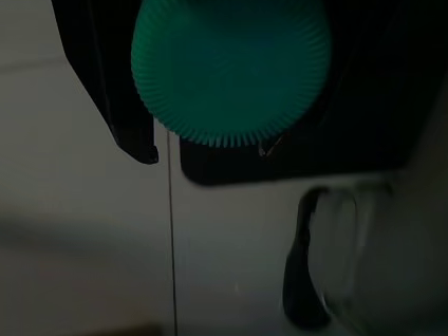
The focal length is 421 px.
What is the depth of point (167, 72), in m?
0.072
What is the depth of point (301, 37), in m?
0.068
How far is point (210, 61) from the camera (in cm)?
7.1
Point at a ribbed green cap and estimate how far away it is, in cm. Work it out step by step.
Pixel: (232, 42)
Edge pixels: (132, 44), (331, 44)
Size in pixels = 331 - 132 = 199 px
Physical size: about 3.3 cm
Depth = focal length * physical size / size in pixels = 421 * 3.3 / 199 = 7.0 cm
